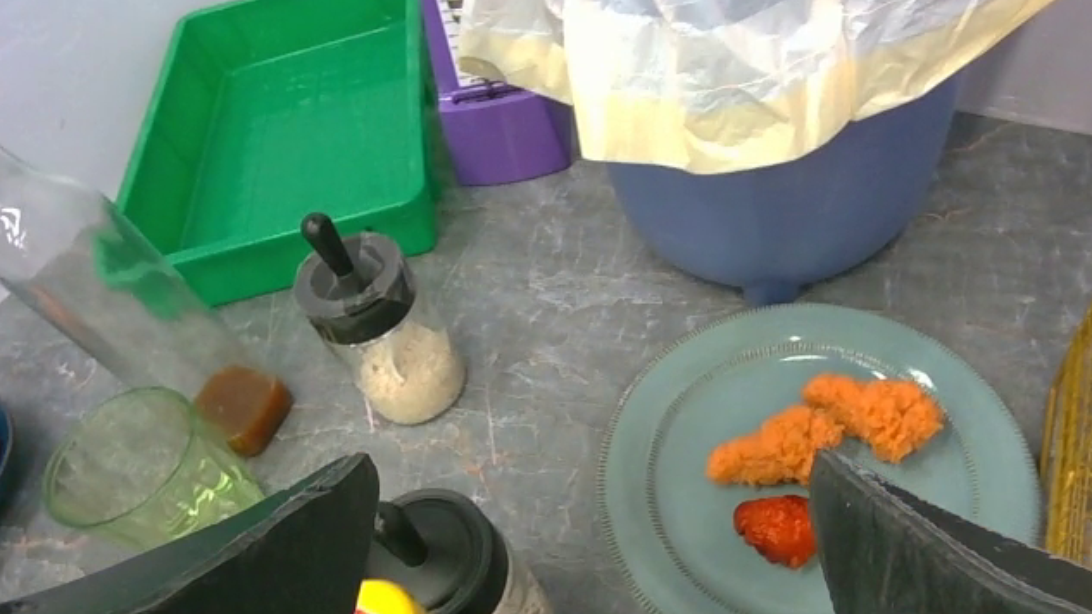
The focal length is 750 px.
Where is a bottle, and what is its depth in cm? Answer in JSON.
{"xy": [54, 242], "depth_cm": 33.7}
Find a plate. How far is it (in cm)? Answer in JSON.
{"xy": [739, 606], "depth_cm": 36.5}
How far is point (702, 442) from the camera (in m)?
0.42
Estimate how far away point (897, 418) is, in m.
0.37
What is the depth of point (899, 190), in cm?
41.4
